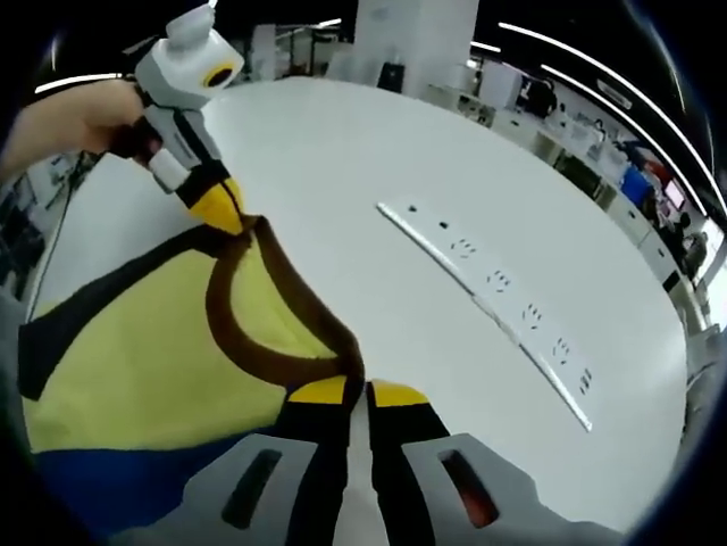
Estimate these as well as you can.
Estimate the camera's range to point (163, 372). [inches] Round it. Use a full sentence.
The estimated depth of point (163, 372) from the camera is 4 inches.
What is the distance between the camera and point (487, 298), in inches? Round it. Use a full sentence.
Measured from the camera, point (487, 298) is 7 inches away.
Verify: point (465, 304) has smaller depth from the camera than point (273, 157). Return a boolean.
true
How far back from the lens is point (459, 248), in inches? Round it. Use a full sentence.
From where the picture was taken, point (459, 248) is about 8 inches away.
